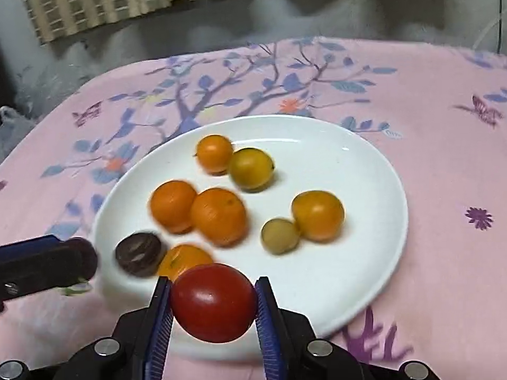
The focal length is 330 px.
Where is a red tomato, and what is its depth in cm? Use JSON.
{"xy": [214, 303], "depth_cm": 10.5}
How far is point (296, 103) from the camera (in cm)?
38.4
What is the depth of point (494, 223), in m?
0.197
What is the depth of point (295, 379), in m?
0.071
